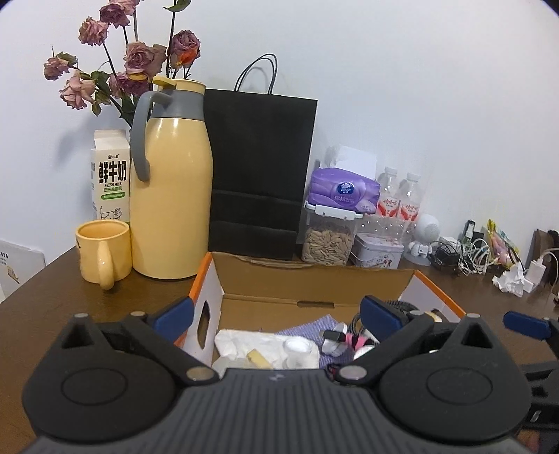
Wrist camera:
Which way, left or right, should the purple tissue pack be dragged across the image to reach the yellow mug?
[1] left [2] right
[1] left
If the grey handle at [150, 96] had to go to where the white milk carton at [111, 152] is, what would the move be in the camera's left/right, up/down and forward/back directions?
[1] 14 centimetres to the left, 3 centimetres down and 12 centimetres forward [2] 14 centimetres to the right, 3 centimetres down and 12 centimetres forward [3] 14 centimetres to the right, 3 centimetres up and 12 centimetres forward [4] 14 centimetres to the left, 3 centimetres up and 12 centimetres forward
[1] 14 centimetres to the left, 3 centimetres down and 12 centimetres forward
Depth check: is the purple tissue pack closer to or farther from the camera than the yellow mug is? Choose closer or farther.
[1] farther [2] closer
[1] farther
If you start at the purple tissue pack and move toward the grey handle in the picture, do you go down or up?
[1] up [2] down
[1] up
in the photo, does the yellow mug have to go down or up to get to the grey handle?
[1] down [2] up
[2] up
